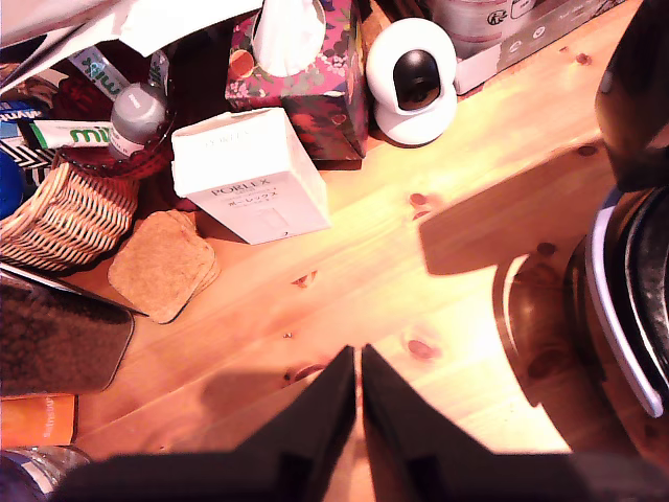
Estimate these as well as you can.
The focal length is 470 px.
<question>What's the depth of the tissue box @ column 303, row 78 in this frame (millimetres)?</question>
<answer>The tissue box @ column 303, row 78 has a depth from the camera of 374 mm.</answer>
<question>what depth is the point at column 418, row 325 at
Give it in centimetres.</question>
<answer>The point at column 418, row 325 lies at roughly 46.7 cm from the camera.</answer>
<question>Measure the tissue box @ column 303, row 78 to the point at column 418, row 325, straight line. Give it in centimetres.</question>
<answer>The Euclidean distance from the tissue box @ column 303, row 78 to the point at column 418, row 325 measures 25.3 cm.</answer>
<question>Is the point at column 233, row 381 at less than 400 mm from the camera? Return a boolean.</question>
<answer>false</answer>
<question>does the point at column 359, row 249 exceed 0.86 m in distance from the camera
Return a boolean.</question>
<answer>false</answer>
